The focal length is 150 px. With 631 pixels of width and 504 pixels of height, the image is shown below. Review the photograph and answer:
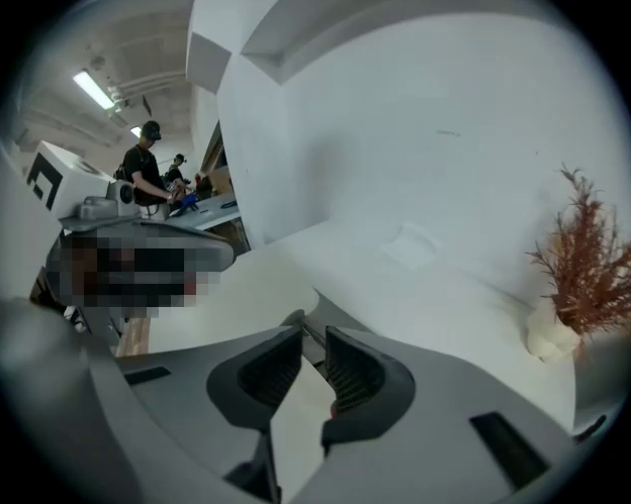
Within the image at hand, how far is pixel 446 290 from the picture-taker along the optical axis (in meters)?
0.239

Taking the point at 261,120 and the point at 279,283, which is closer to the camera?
the point at 279,283

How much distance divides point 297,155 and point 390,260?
0.516 m

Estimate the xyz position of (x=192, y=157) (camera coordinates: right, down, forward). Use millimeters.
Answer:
(-3462, -2665, 3188)

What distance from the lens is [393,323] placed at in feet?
0.689

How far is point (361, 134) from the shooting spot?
0.323 m

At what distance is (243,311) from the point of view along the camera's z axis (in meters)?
0.248

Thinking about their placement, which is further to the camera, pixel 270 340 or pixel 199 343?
pixel 199 343

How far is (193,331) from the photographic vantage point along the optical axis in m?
0.212

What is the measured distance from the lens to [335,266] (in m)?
0.336

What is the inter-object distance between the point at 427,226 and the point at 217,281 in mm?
494

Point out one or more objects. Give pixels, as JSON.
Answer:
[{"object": "case", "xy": [305, 325]}]

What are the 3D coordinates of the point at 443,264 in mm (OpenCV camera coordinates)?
(299, 29, 295)

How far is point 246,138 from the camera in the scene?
46.5 centimetres

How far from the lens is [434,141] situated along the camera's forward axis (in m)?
0.214

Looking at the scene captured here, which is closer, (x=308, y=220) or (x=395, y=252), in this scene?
(x=395, y=252)

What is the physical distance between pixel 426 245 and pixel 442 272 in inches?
2.86

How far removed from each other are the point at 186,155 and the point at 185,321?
17.170ft
